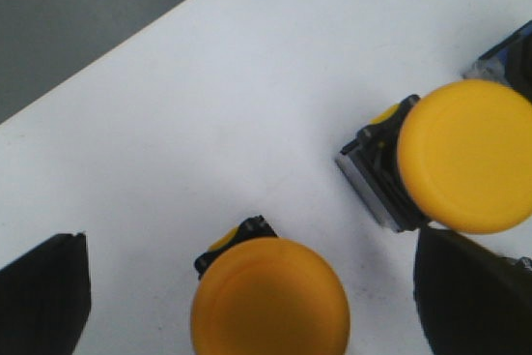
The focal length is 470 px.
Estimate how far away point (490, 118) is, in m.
0.118
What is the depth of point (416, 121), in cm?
11.9
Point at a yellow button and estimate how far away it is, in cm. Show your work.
Pixel: (271, 310)
Edge pixels: (191, 322), (349, 322)
Apparent size = 349 - 191 = 158 px
Physical size ~ 3.8 cm
Distance from the camera = focal length * physical size / apparent size = 470 * 3.8 / 158 = 11.3 cm
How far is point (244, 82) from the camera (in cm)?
19.4
